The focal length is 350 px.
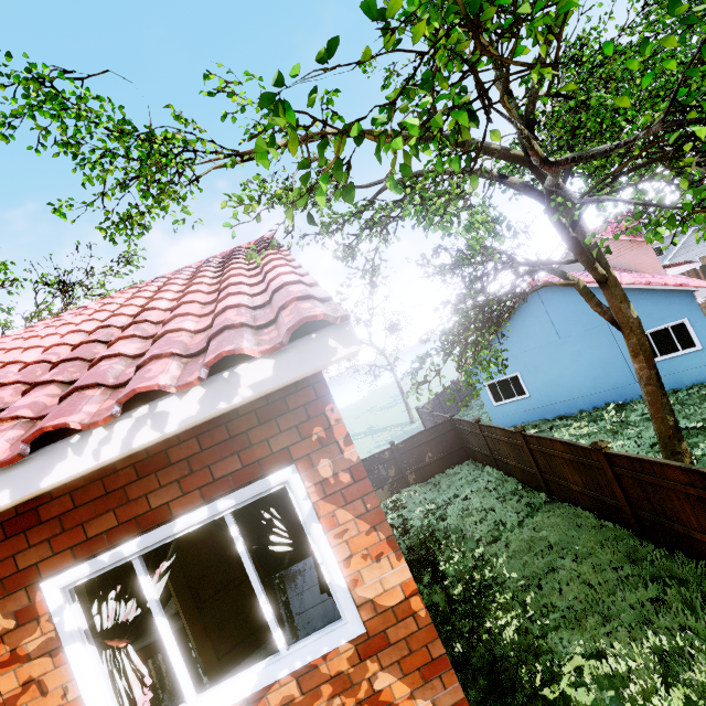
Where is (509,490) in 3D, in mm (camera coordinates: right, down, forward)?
(5793, 5097, 13102)

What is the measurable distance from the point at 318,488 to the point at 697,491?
7.47 meters

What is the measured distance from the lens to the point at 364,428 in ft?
142

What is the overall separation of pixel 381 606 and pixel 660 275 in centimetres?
2543

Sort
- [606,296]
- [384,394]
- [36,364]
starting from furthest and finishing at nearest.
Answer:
1. [384,394]
2. [606,296]
3. [36,364]

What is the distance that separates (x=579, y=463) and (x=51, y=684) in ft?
35.0

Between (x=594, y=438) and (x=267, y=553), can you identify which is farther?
(x=594, y=438)

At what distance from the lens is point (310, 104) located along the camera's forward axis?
205 centimetres

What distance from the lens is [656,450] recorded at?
11500mm

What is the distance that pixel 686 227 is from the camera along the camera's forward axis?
4602mm

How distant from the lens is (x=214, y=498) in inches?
109

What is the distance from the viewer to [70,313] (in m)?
6.53

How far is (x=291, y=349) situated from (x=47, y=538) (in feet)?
7.80

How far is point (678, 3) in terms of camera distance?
101 inches

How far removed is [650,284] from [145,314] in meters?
18.6

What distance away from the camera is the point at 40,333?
5.39 m

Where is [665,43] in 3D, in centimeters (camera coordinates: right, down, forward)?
(241, -238, 272)

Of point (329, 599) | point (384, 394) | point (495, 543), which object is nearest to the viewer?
point (329, 599)

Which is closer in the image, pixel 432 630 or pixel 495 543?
pixel 432 630

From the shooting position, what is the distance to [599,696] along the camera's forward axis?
550cm

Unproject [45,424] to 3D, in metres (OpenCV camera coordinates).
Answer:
(-1.81, 0.42, 2.08)

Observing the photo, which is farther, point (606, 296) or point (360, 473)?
point (606, 296)

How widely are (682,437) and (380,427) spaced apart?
31.6 metres
